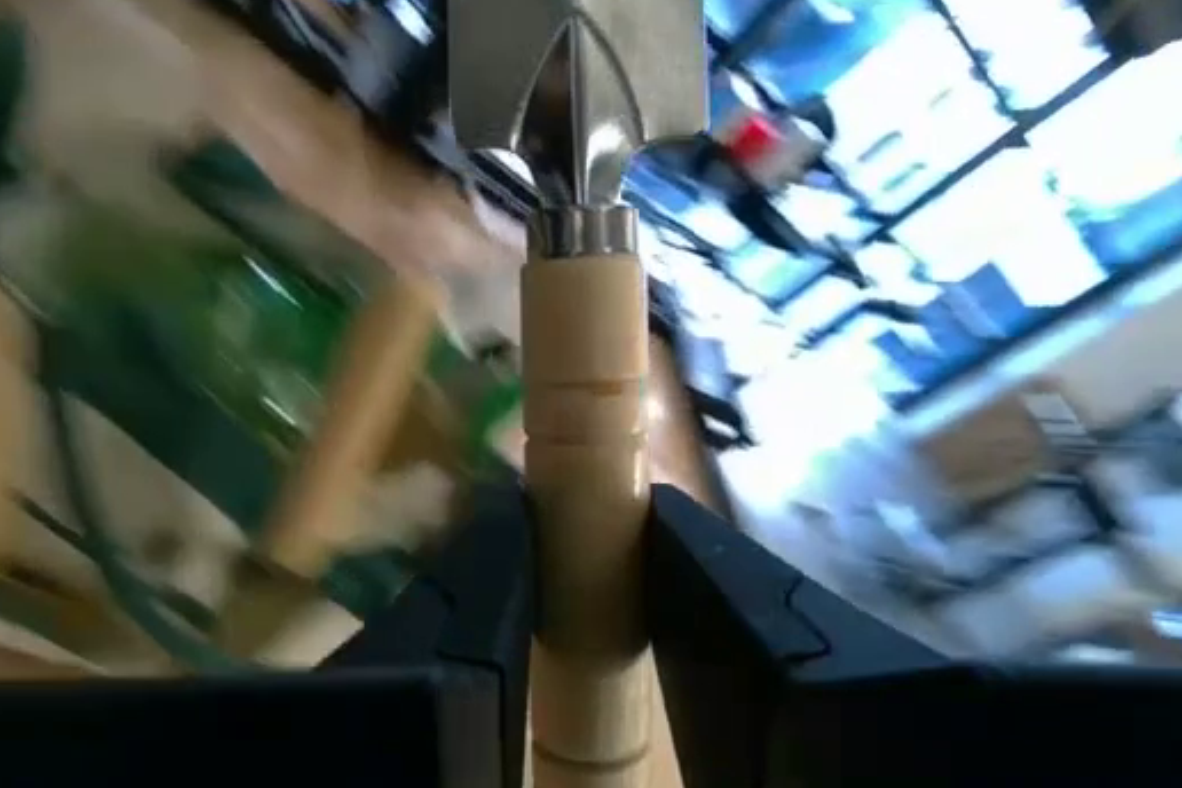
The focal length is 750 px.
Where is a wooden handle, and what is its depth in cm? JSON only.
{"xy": [585, 305], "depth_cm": 9.0}
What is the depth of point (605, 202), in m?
0.091
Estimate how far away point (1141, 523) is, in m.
2.896
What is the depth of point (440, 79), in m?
0.622
